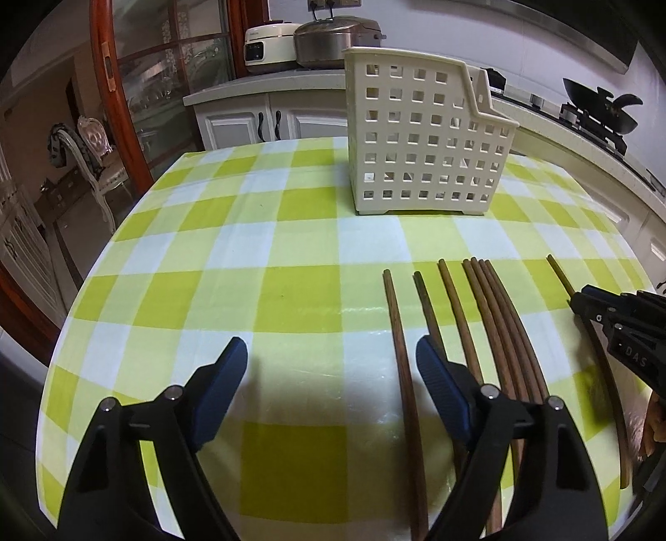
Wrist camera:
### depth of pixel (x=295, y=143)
~36 cm.

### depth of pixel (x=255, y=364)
~14 cm.

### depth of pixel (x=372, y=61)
~13 cm.

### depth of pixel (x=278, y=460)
~11 cm.

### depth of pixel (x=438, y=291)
~17 cm.

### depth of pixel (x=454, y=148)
~17 cm.

